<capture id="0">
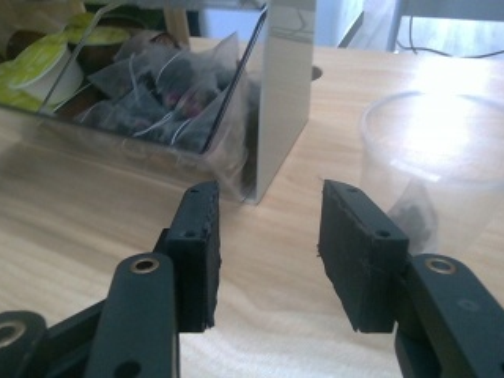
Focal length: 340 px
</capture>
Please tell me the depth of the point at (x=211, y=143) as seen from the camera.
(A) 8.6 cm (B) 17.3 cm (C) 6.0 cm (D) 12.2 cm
B
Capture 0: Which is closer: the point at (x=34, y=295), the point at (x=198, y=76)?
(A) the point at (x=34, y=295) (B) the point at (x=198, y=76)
A
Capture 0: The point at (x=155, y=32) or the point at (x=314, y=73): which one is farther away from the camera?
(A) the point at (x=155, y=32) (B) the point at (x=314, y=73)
B
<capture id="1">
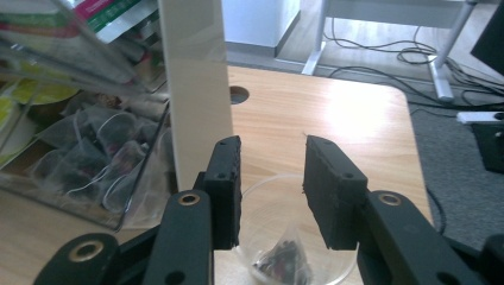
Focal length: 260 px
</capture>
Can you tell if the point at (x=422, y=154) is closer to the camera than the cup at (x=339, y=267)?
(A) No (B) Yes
A
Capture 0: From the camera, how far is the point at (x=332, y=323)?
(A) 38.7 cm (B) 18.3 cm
B
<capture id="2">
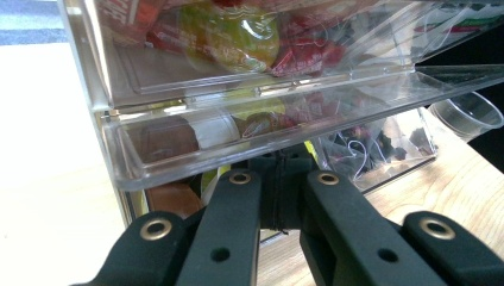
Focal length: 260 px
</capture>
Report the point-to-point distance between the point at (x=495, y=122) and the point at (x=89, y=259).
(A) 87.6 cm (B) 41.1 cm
B
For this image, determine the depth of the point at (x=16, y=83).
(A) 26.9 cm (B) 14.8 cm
A
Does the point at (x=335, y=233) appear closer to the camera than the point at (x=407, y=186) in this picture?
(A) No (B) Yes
B
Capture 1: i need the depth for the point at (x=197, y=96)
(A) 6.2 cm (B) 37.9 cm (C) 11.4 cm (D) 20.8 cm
D
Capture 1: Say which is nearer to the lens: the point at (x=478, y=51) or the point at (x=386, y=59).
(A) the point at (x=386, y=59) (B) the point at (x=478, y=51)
B
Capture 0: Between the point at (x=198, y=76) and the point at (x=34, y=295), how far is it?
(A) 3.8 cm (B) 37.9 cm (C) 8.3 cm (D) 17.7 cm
D
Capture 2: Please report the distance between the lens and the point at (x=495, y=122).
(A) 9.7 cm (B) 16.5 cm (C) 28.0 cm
C
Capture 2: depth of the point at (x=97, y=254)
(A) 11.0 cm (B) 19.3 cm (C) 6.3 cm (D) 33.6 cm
B
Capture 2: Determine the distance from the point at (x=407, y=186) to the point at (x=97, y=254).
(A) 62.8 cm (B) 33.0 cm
B
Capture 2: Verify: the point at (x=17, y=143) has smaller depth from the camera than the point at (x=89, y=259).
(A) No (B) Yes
A
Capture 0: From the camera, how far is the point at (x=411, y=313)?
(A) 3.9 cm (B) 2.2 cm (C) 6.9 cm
C
